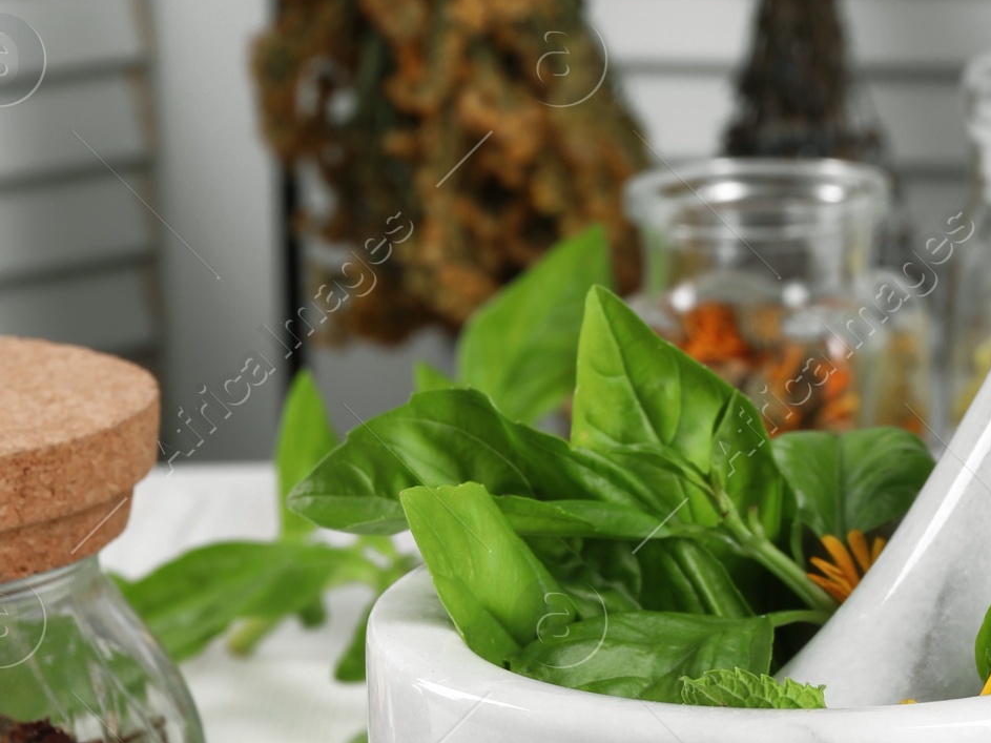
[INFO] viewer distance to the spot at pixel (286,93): 40 in
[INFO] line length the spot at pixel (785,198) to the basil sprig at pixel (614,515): 10 in
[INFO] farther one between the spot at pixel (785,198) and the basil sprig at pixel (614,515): The spot at pixel (785,198)
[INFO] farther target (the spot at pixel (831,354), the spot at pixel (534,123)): The spot at pixel (534,123)
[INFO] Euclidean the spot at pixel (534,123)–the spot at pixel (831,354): 10 in
